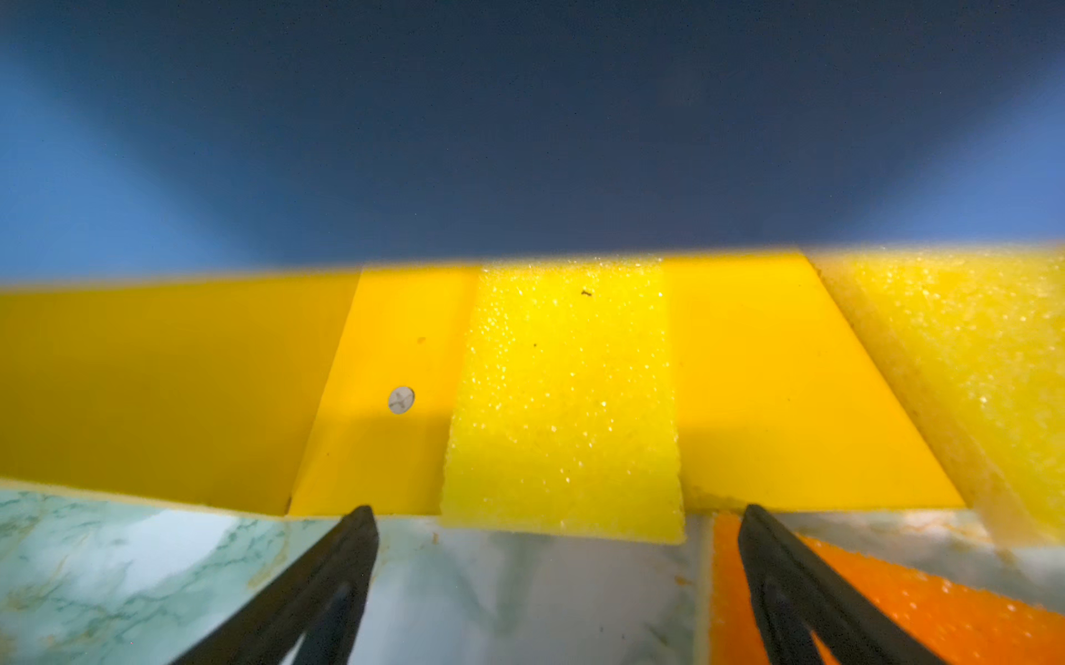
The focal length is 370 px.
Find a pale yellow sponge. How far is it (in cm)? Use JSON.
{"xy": [563, 458], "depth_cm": 10.7}
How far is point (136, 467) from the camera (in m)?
0.079
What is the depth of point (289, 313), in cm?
12.2
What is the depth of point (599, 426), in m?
0.111
